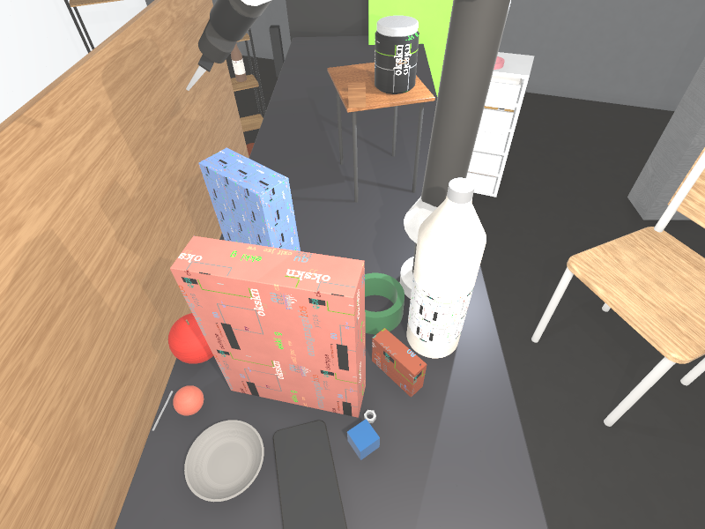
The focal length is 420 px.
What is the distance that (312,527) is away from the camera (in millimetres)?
515

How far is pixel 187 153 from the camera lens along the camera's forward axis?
4.808ft

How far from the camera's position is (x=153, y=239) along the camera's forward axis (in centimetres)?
123.7

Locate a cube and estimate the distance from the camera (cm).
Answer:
[356,94], 77.4 cm

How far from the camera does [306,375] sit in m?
0.558

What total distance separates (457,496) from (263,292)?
370mm

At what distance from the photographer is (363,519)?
526 millimetres

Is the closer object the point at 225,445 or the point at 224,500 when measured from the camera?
the point at 224,500

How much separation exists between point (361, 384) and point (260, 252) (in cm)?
25.6

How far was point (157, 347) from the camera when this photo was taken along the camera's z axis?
49.50 inches

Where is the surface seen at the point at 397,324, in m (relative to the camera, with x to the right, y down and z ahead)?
(0.077, 0.103, 0.723)

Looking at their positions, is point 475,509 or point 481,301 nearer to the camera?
point 475,509

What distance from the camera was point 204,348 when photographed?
64.7 cm

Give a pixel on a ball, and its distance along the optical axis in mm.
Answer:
(188, 400), 602 mm

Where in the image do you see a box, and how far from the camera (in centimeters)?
(250, 201), 68.8 centimeters

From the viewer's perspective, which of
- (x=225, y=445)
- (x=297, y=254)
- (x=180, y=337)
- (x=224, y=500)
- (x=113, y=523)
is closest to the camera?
(x=297, y=254)

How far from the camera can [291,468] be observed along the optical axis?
56.3 cm

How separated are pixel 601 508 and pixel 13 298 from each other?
5.366ft

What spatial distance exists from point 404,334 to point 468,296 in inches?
6.58

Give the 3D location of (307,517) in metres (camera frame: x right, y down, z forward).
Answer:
(-0.056, 0.317, 0.522)
